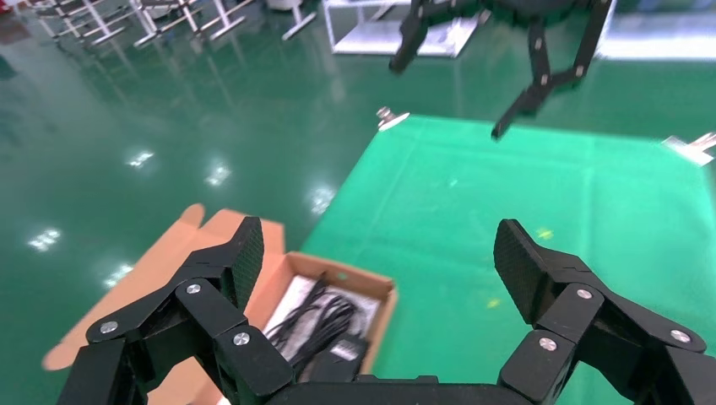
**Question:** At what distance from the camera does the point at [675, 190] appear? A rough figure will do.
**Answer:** About 60 cm.

